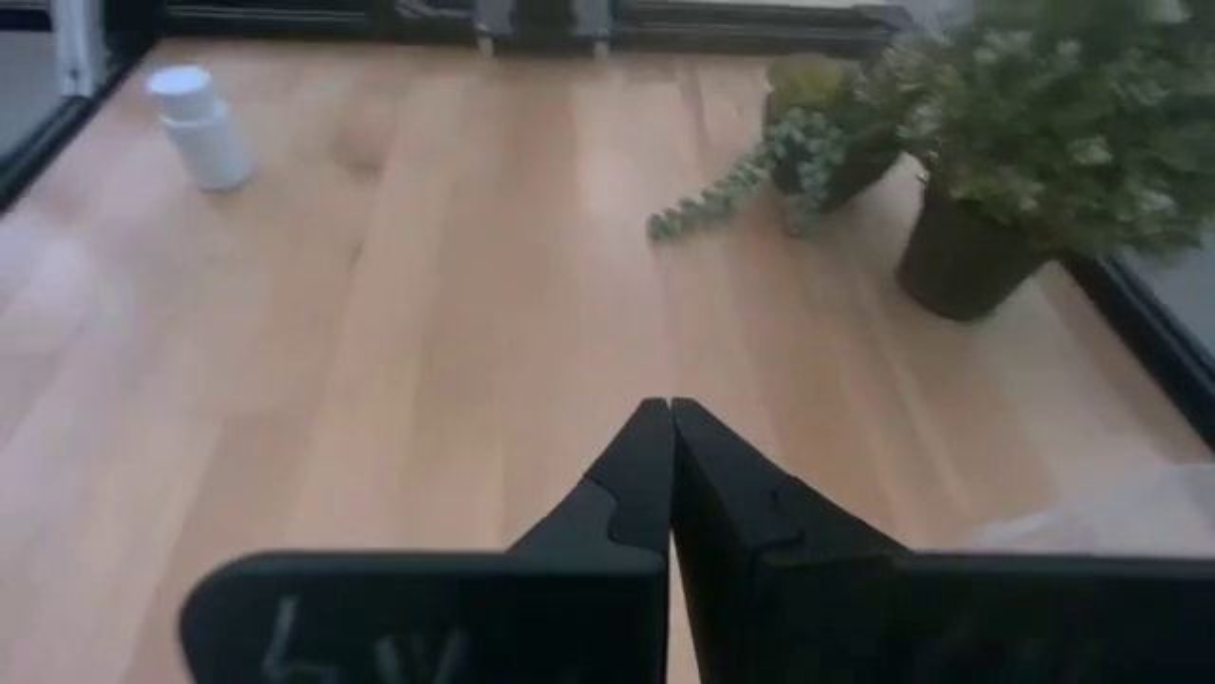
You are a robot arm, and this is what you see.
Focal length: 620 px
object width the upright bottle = 1.6 inches.
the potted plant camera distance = 10.2 inches.
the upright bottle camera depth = 15.4 inches.
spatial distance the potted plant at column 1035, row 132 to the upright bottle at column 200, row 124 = 18.2 inches.
